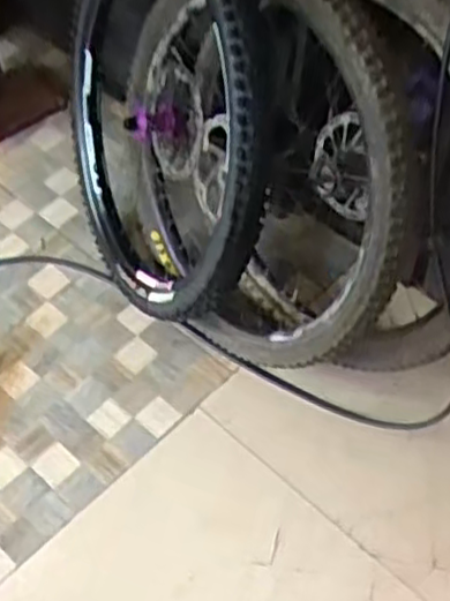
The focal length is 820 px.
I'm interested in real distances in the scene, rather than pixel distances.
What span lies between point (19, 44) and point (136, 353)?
3.318 ft

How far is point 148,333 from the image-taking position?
5.158 ft

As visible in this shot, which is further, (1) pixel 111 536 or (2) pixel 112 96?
(2) pixel 112 96

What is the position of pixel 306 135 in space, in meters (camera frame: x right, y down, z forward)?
(0.132, -0.268, 1.383)

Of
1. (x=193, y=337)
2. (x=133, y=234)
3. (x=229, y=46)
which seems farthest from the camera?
(x=133, y=234)

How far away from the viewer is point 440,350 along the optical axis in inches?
51.48

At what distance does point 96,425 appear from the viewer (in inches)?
58.70

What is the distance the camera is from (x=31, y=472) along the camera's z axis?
143.3 cm

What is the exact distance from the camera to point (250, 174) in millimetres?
1220

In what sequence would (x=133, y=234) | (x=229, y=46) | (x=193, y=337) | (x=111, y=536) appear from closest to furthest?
(x=229, y=46)
(x=111, y=536)
(x=193, y=337)
(x=133, y=234)

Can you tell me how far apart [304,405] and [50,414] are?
47.2cm

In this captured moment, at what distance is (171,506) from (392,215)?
62.6cm

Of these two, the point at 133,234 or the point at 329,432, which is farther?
the point at 133,234

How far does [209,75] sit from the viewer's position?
146.3 cm

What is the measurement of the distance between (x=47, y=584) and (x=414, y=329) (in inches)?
29.08

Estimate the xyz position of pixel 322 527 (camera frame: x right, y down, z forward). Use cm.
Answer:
(16.6, 38.5, 135.9)

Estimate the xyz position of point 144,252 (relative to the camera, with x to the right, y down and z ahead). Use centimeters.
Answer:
(-16.7, -9.9, 170.9)

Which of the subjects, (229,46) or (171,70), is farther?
(171,70)

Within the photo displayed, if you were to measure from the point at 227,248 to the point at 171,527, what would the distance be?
1.616ft

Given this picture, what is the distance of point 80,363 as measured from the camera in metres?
1.566

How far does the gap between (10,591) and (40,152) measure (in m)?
1.005

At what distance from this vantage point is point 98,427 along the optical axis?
1.487 metres

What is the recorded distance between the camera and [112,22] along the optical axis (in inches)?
63.33
